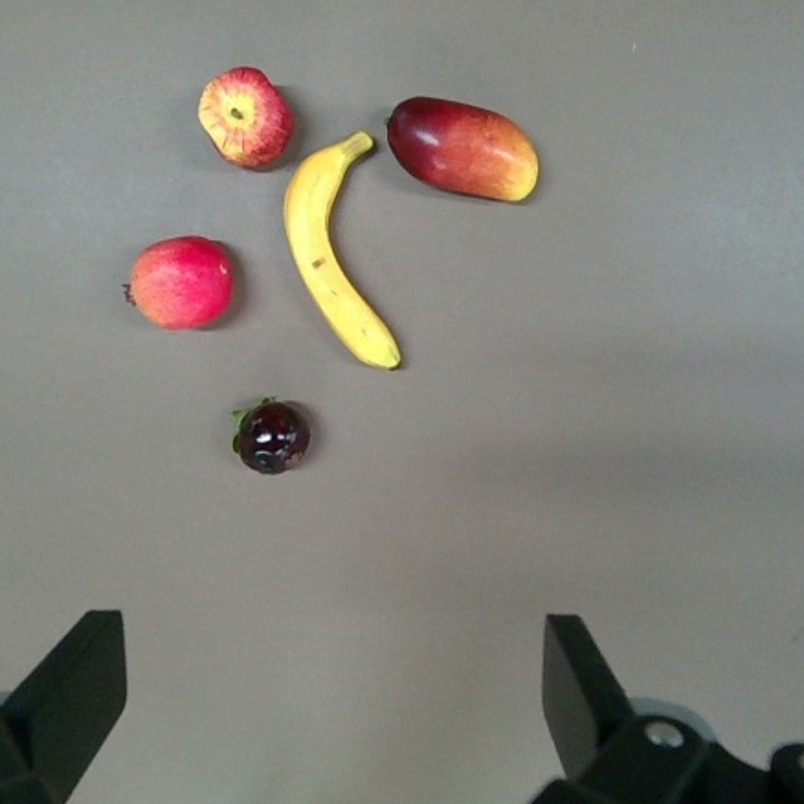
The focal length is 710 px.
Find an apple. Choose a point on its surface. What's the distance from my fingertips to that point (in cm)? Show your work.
Where the fingertips would meet: at (333, 651), depth ≈ 16.4 cm
Apple: at (248, 118), depth ≈ 52.4 cm
Forward = object depth − fingertip depth = 52.4 − 16.4 = 36.0 cm
Right of the fingertips ≈ -8.6 cm
Down from the fingertips ≈ -25.7 cm
Straight-line distance = √(forward² + right² + down²) = √(36.0² + (-8.6)² + (-25.7)²) = 45.1 cm
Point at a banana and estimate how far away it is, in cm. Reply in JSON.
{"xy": [312, 189], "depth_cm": 55.5}
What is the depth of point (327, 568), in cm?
64.8
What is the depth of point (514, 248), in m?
0.592
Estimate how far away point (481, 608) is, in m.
0.647
